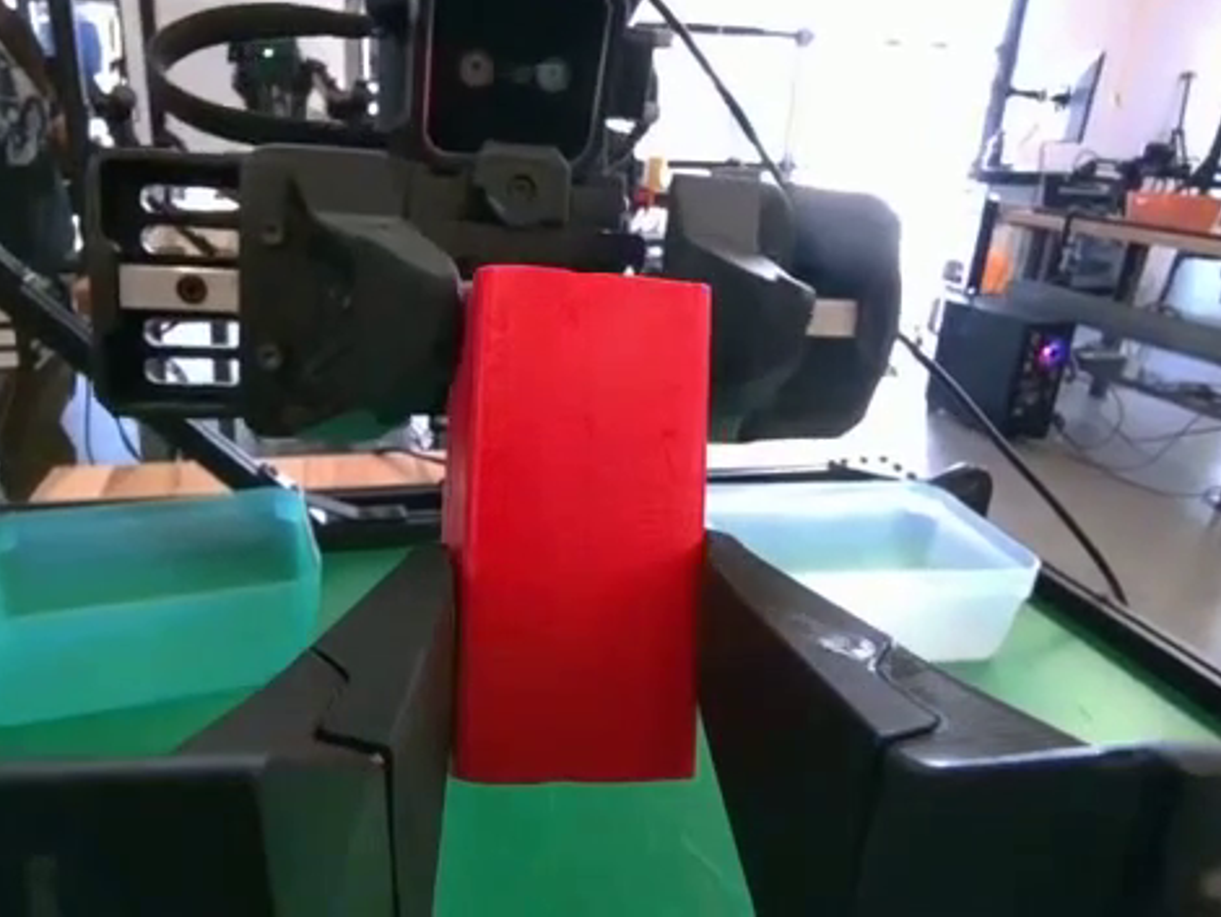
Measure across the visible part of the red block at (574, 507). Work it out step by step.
Actual size ≈ 5.6 cm
Opposite edges: (565, 781), (582, 277)
Apparent size = √((582 − 565)² + (781 − 277)²) = 504 px
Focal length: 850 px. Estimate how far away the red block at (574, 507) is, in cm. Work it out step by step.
Depth = focal length × actual size ÷ apparent size = 850 × 5.6 ÷ 504 = 9.4 cm
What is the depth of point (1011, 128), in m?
3.78
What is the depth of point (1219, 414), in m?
2.89
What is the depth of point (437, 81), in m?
0.19
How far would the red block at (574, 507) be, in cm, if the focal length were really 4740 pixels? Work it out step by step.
Depth = focal length × actual size ÷ apparent size = 4740 × 5.6 ÷ 504 = 52.7 cm
